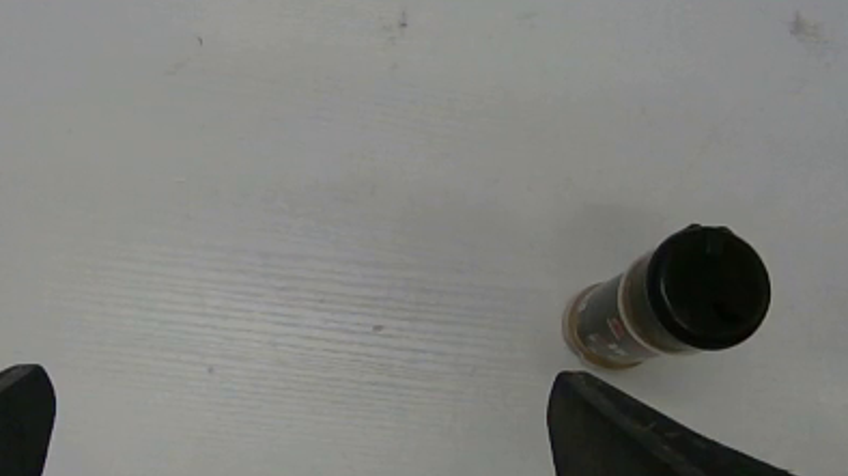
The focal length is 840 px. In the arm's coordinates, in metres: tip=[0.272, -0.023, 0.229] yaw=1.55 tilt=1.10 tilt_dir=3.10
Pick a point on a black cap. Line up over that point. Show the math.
Black cap: at (707, 278)
Going straight down, the gripper lands at: (301, 440)
Gap right in the image: about 0.130 m
Gap up in the image: about 0.047 m
Image right, in the arm's axes = (cos(yaw), sin(yaw)) = (cos(1.55), sin(1.55)) = (0.021, 1.000)
Image up, in the arm's axes = (-sin(yaw), cos(yaw)) = (-1.000, 0.021)
Move = gap right * image right + gap up * image up = 0.130 * (0.021, 1.000) + 0.047 * (-1.000, 0.021) = (-0.044, 0.131) m
Target = tip + move = (0.272, -0.023) + (-0.044, 0.131) = (0.228, 0.108) m
Distance to move = sqrt((-0.044)^2 + 0.131^2) = 0.138 m
Lined up to begin with (within 0.02 m)? 0.138 >= 0.02, so no
